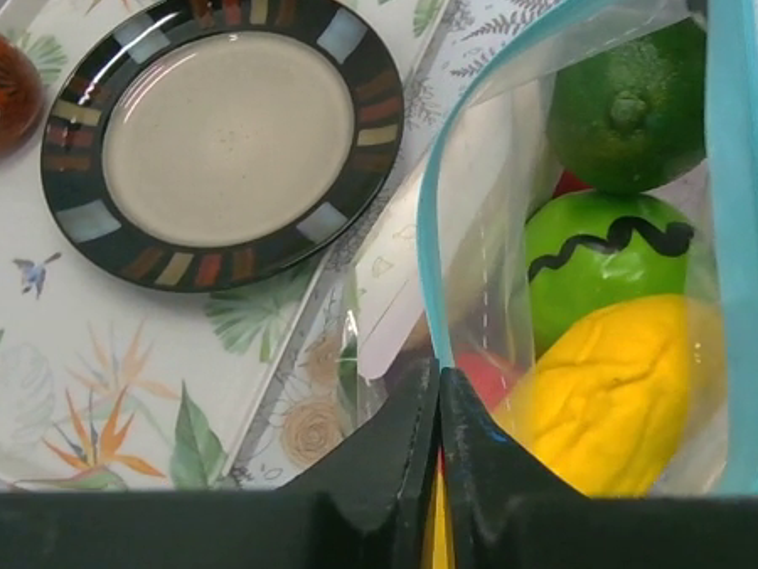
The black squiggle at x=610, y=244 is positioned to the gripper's right.
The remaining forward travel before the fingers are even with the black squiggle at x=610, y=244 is 7.6 cm.
